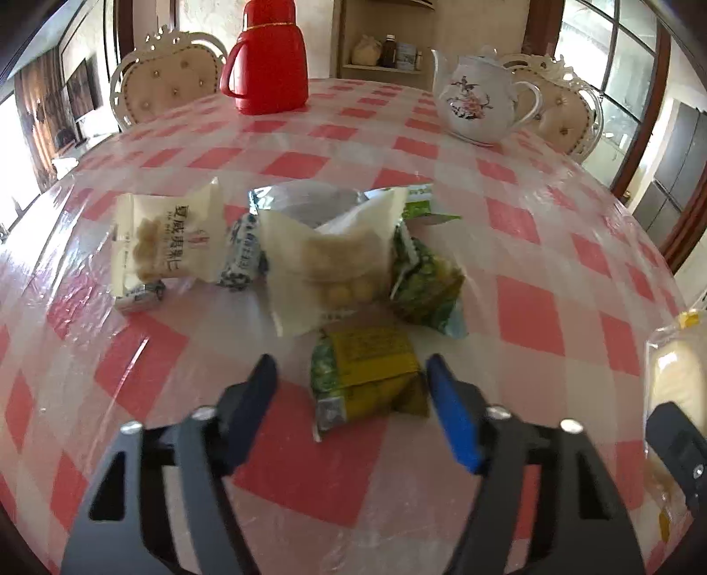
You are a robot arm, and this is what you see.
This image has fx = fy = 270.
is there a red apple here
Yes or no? No.
distance from camera to the spot at pixel 310,428? 4.3 inches or so.
Locate a green-and-yellow foil snack packet and estimate the distance from the camera (inches). Don't guess: give 'absent' if it isn't shown. 369,376, 4.1 inches
Using depth, how far is the spot at pixel 325,448 from the spot at pixel 485,274? That's roughly 5.9 inches.
Where in the image can you see a red-checked tabletop? Don't guess: give 'absent' if it isn't shown. 530,309
